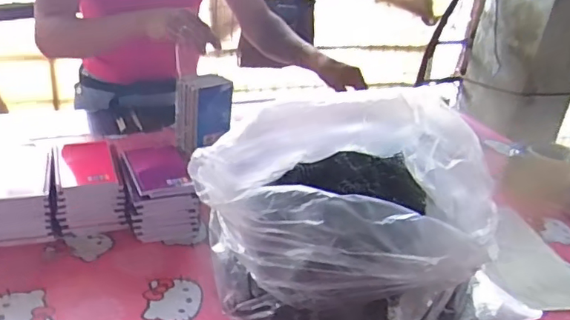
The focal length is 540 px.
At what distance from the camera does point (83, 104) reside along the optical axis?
4.191ft

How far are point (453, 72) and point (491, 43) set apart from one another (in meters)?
0.261

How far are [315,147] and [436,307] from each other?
0.783 ft

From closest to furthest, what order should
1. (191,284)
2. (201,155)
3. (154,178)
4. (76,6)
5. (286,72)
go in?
(201,155), (191,284), (154,178), (76,6), (286,72)

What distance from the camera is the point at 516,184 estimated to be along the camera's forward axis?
43.49 inches

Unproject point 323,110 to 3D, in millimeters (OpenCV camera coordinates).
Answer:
(47, -60, 669)

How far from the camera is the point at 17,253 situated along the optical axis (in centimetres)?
71.8

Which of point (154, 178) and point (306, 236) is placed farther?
point (154, 178)

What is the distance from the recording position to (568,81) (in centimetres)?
255.0

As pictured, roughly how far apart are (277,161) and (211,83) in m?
0.383

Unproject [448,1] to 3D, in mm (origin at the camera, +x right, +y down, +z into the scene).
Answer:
(665, -646, 2290)

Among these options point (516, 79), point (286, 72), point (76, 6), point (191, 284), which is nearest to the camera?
point (191, 284)

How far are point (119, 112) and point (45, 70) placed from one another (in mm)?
656

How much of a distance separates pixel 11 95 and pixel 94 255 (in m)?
1.153

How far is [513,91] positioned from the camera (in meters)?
2.297

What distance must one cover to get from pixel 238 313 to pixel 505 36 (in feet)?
6.708

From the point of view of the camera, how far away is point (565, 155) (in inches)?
45.33

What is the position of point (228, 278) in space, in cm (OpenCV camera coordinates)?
(-6.8, 14.1, 63.7)

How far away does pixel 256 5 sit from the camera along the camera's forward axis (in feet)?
4.243

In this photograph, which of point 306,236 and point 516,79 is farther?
point 516,79

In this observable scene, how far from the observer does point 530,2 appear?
2.165 meters

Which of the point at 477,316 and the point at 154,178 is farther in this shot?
the point at 154,178

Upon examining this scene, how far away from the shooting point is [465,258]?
1.923 ft
